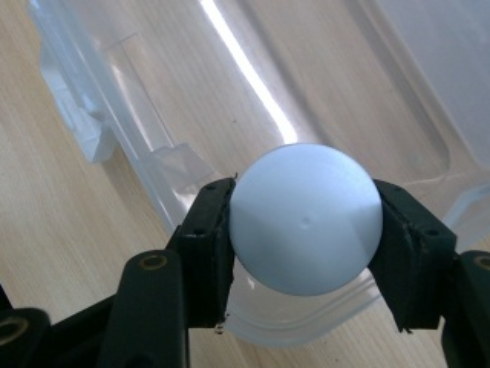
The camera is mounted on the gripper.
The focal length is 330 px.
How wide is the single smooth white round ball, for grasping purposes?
Around 40 millimeters, I'd say.
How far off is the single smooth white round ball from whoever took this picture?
Looks like 85 millimeters.
